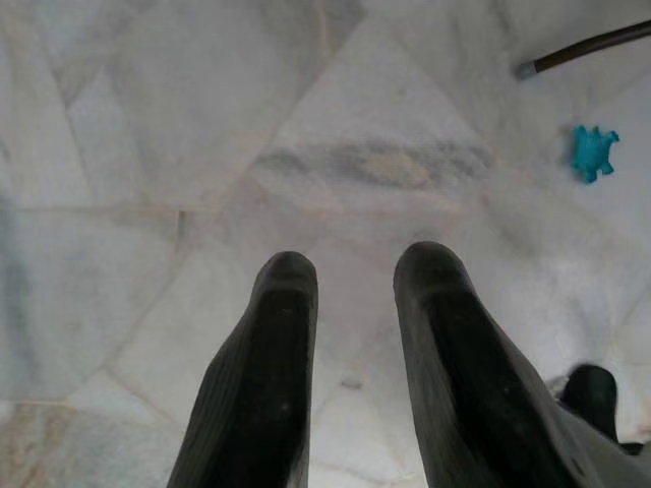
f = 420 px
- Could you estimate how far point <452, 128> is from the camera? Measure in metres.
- approx. 0.668 metres
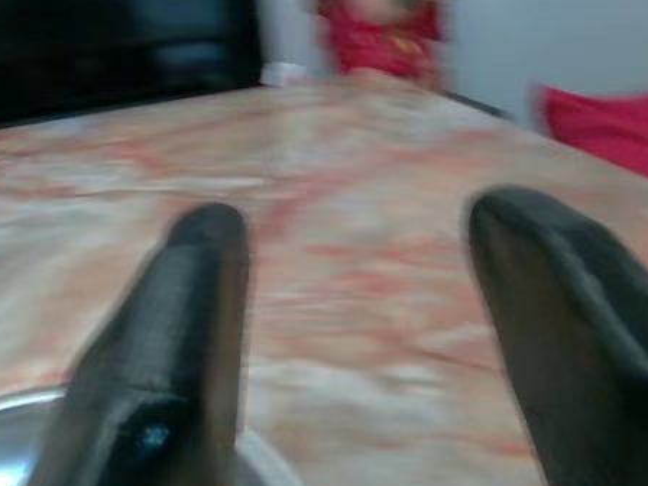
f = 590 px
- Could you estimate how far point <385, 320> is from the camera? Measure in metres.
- approx. 0.298 metres
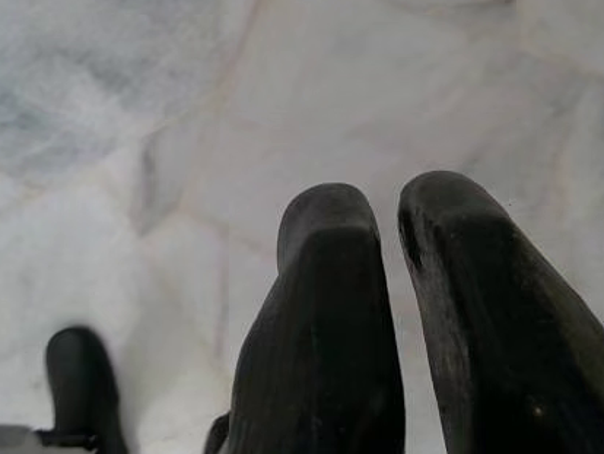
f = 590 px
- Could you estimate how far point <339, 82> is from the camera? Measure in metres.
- approx. 0.657 metres
